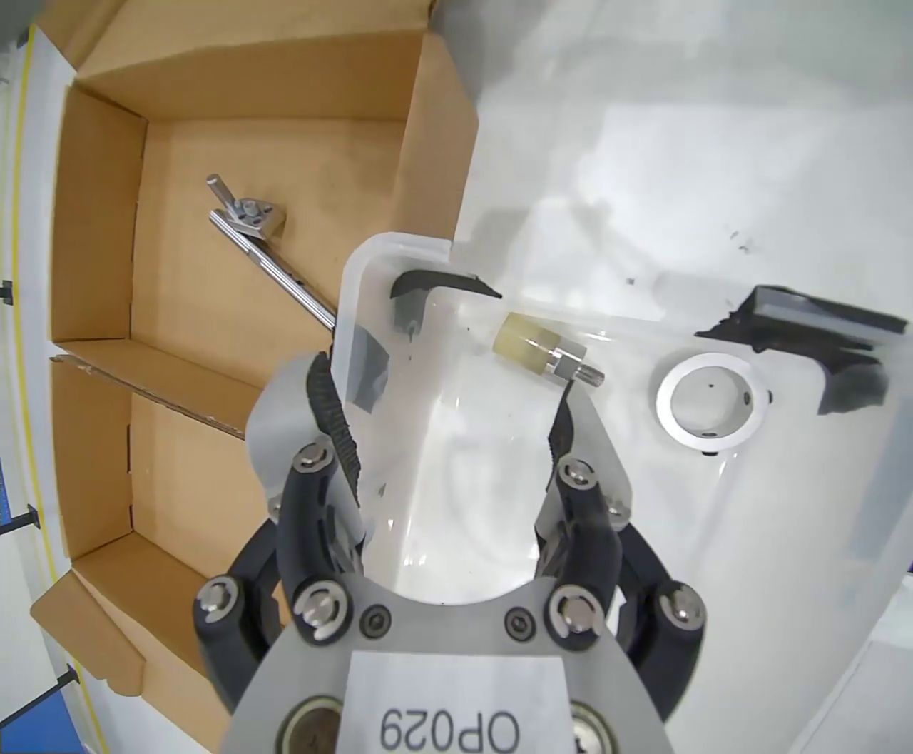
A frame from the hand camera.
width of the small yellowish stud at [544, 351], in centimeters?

2.3

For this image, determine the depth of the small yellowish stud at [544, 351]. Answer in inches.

7.1

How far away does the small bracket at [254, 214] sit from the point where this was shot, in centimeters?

23.8

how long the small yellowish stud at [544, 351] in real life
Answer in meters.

0.062

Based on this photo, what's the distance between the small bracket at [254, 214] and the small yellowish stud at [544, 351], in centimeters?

22.3

